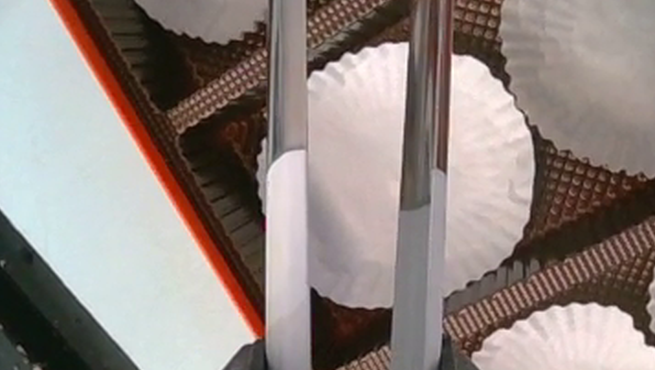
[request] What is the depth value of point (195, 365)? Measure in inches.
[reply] Roughly 13.2 in.
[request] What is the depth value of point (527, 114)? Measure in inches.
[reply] Roughly 10.6 in.
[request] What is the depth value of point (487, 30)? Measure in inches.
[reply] Roughly 10.7 in.
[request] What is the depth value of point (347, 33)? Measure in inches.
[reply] Roughly 10.6 in.
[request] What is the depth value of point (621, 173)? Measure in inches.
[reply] Roughly 10.3 in.
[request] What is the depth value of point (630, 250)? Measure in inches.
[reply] Roughly 10.1 in.
